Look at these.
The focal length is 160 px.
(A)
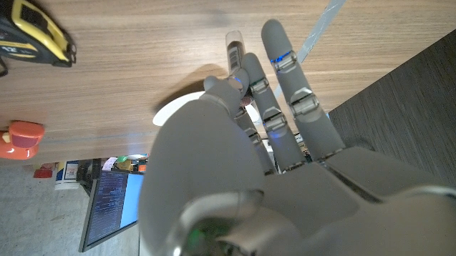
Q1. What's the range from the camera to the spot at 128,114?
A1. About 37.4 cm

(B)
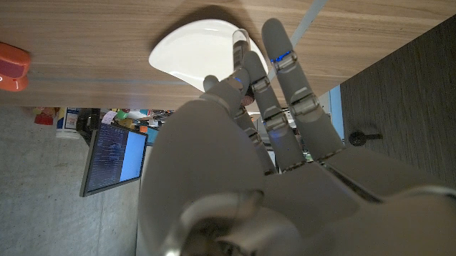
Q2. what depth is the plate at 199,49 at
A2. About 30.6 cm

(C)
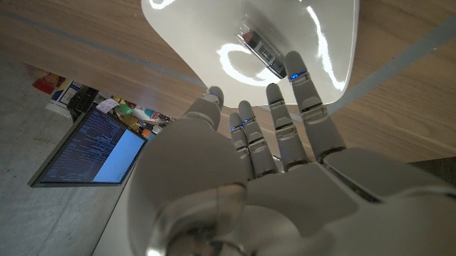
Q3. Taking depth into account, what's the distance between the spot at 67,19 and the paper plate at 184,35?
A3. About 25.2 cm

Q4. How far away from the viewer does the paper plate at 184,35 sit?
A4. About 20.9 cm

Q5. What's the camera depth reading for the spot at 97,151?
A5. About 84.0 cm

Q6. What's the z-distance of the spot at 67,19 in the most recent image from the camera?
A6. About 29.1 cm

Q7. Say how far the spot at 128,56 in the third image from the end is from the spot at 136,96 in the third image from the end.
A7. About 10.4 cm

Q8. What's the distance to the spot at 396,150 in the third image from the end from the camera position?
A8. About 93.9 cm

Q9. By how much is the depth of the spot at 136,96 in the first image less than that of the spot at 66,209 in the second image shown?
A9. 84.8 cm

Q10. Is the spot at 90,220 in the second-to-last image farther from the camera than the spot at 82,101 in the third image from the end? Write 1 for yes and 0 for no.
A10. 1

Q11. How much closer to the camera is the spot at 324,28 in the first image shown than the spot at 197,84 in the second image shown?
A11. 21.5 cm

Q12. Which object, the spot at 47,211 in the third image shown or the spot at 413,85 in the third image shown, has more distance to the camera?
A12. The spot at 47,211 in the third image shown

